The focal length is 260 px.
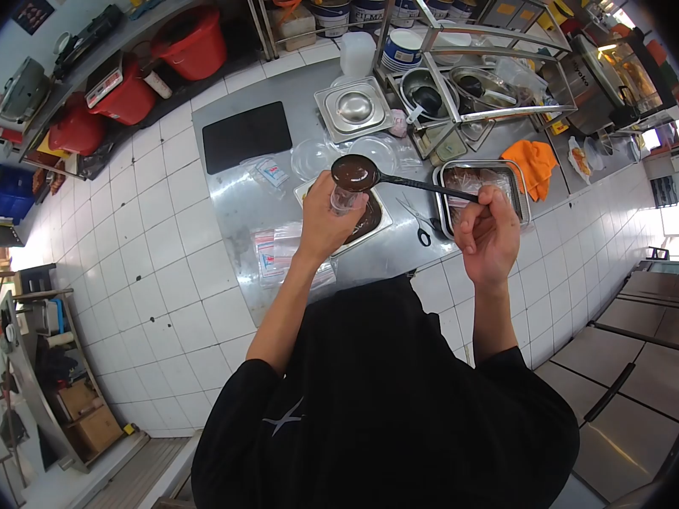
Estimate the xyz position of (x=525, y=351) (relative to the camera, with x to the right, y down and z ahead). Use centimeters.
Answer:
(149.7, 75.2, 157.2)

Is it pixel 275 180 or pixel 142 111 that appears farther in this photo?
pixel 142 111

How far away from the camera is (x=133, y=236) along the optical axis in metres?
1.467

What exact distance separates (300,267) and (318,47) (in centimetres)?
199.2

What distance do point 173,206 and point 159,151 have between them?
50.0 centimetres

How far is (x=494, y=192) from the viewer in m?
0.248

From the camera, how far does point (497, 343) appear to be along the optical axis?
1.162ft

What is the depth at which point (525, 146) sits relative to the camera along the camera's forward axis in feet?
2.144

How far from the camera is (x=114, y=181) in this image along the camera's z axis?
1490 mm

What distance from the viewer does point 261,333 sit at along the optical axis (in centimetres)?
40.6

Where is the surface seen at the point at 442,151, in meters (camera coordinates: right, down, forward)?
(0.268, -0.265, 0.598)

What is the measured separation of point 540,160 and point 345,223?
2.580 feet

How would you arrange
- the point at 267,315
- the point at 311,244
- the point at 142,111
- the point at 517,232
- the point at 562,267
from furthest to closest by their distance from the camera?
the point at 562,267 → the point at 142,111 → the point at 267,315 → the point at 311,244 → the point at 517,232

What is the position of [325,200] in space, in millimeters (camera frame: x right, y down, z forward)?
(-19, -76, 361)

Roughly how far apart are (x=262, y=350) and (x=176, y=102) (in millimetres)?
2055

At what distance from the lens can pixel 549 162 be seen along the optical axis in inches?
25.80

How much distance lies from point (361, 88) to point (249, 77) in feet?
4.779

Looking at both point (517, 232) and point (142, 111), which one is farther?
point (142, 111)

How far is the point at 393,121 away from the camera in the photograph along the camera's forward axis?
63.1cm

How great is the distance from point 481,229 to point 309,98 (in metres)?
0.625

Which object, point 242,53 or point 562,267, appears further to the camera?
point 562,267

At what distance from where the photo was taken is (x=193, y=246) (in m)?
1.500

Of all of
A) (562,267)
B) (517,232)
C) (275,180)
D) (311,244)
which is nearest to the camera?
(517,232)
